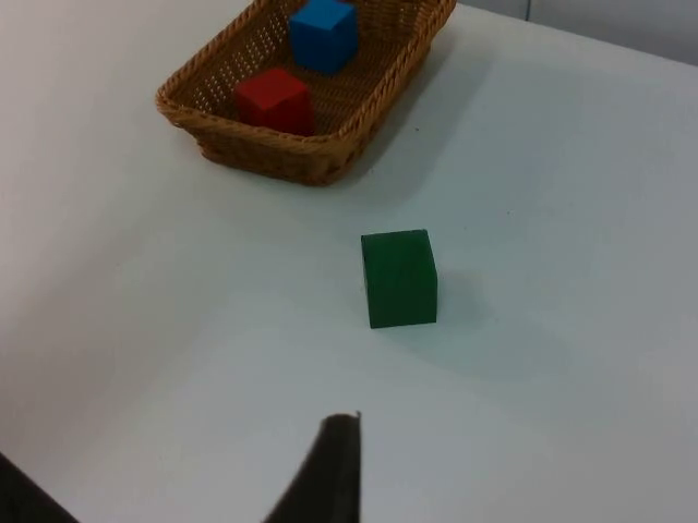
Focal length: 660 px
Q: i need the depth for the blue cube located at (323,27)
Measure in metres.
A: 0.65 metres or so.
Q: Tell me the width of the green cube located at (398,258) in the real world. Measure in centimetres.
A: Roughly 5 centimetres.
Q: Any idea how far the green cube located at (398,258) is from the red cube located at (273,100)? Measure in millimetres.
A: It's about 203 millimetres.
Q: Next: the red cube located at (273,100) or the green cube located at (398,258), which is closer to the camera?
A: Pretty sure it's the green cube.
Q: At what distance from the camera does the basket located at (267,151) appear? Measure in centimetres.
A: It's roughly 56 centimetres from the lens.
